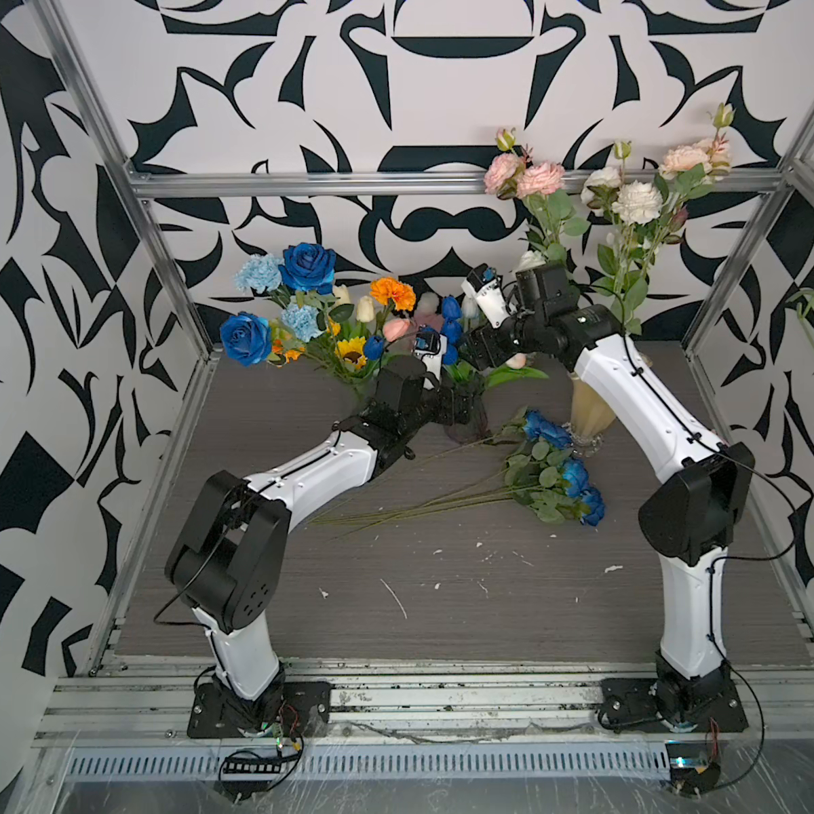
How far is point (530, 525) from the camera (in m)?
0.941
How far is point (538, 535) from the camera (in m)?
0.936
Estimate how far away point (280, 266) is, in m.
0.647
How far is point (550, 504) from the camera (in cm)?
92.7
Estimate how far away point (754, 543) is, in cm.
96.7
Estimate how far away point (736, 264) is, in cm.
108.2
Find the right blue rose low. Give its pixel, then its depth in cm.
(574, 505), 93.2 cm
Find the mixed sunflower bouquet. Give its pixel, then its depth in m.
(292, 303), 0.668 m
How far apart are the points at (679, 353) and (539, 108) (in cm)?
69.3
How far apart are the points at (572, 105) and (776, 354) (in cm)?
60.7
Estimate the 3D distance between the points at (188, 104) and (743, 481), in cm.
97.9
